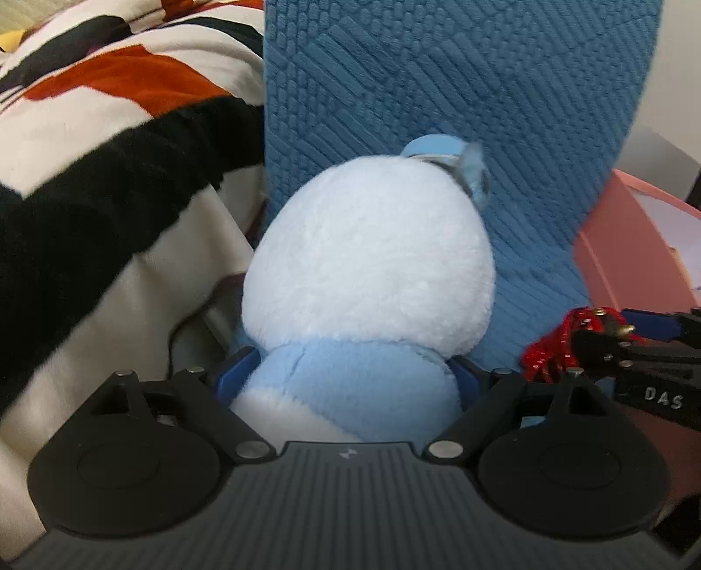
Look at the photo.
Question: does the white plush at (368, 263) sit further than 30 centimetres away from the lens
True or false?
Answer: false

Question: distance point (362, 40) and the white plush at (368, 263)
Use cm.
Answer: About 19.1 centimetres.

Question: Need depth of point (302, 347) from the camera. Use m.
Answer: 0.117 metres or so.

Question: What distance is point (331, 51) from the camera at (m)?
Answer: Its depth is about 0.205 metres.

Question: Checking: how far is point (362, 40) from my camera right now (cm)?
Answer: 19.8 centimetres.

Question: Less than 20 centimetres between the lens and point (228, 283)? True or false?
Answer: false

